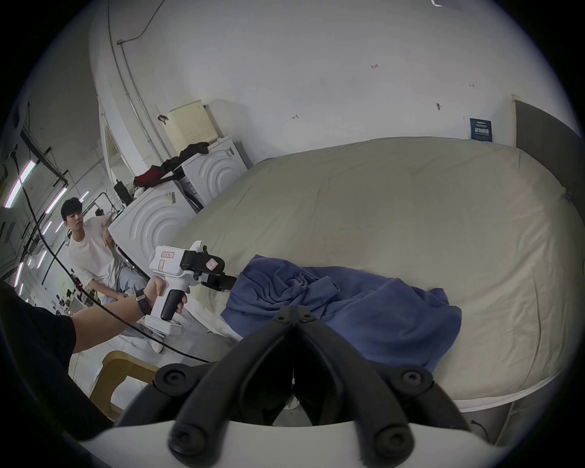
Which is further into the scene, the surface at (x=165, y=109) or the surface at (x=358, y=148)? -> the surface at (x=165, y=109)
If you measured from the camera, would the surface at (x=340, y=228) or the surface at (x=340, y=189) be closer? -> the surface at (x=340, y=228)
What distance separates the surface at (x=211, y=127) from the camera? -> about 1311 mm
